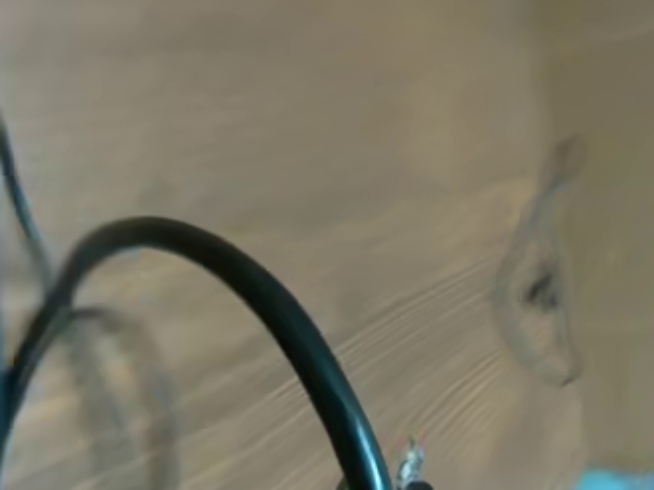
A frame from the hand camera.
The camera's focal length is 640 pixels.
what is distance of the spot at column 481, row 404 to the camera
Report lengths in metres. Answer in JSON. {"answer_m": 0.604}
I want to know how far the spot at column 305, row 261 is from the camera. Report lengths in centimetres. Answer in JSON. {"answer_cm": 41.4}
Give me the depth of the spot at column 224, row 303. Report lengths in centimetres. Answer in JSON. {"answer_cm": 35.5}
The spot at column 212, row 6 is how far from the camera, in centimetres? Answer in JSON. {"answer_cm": 37.7}
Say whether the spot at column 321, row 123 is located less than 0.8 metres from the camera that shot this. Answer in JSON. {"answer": true}
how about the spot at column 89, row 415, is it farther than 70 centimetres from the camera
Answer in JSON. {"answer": false}
